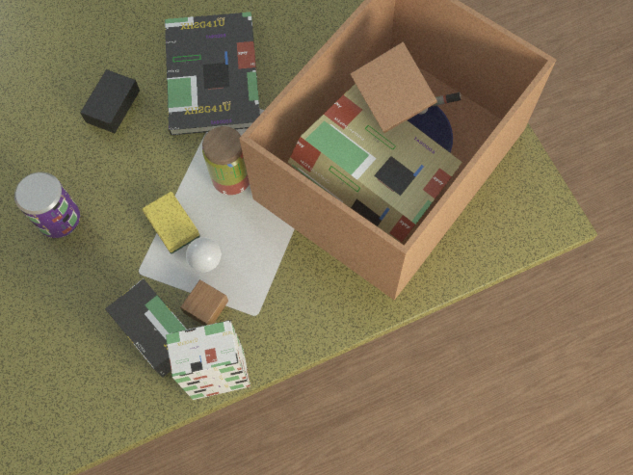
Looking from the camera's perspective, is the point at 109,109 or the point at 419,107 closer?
the point at 419,107

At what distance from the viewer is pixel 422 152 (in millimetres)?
1262

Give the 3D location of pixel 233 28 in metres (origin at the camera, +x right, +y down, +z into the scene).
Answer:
(-0.154, -0.388, 1.494)

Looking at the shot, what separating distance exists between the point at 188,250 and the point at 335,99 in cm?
37.1

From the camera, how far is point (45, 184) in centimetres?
128.3

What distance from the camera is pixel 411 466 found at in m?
2.081

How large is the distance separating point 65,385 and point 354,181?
1.832 feet

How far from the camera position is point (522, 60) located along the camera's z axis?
1.262 meters

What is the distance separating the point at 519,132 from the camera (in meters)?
1.391

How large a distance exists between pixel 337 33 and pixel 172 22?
1.317ft

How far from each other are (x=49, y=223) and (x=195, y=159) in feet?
0.884

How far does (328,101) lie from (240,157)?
197 millimetres

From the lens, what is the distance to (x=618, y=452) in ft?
6.835

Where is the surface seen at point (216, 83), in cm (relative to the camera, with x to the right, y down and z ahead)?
(-18.0, -27.8, 145.1)

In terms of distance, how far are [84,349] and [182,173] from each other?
34.1cm

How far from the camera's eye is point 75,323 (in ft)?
4.309

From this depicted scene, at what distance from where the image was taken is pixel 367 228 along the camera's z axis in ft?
3.711

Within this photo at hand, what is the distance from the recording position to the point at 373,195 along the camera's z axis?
1.185 metres

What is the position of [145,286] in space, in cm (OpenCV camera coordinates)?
(-26.7, 7.7, 126.5)
